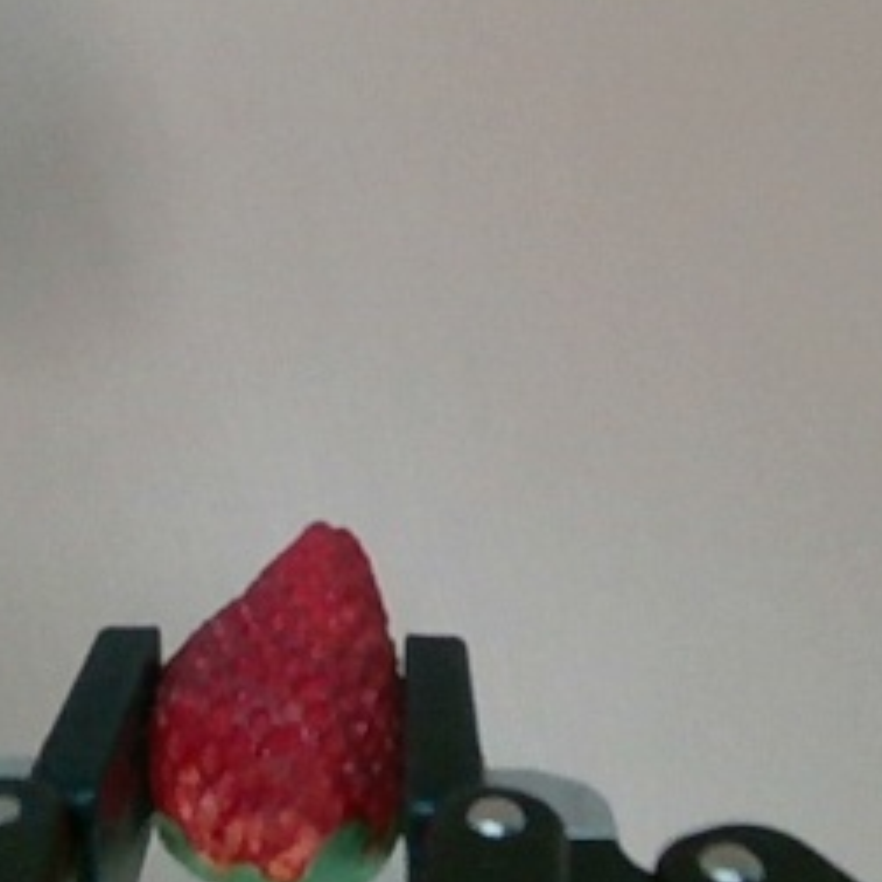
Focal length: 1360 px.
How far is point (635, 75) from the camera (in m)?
0.299
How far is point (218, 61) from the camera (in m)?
0.280
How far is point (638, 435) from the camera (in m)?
0.302
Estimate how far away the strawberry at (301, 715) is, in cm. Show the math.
Actual size ~ 2.6 cm
Edge pixels: (152, 715), (404, 715)
Apparent size = 404 - 152 = 252 px
Depth = focal length * actual size / apparent size = 1360 * 2.6 / 252 = 14.0 cm
